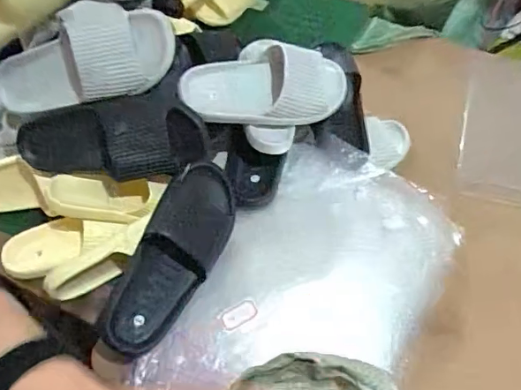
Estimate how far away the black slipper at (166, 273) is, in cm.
70.1
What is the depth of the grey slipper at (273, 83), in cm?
80.4
